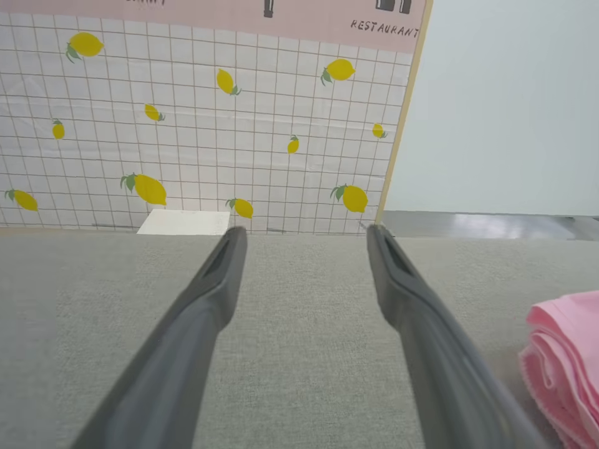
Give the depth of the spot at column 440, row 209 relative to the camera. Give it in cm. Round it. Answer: Roughly 118 cm
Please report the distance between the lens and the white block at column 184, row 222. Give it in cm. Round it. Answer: Roughly 82 cm
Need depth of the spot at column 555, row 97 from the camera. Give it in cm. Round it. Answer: Roughly 101 cm
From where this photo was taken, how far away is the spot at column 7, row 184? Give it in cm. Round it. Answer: Roughly 76 cm
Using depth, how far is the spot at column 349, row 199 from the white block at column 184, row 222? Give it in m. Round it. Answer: Roughly 0.48 m
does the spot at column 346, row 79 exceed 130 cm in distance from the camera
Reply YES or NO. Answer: NO
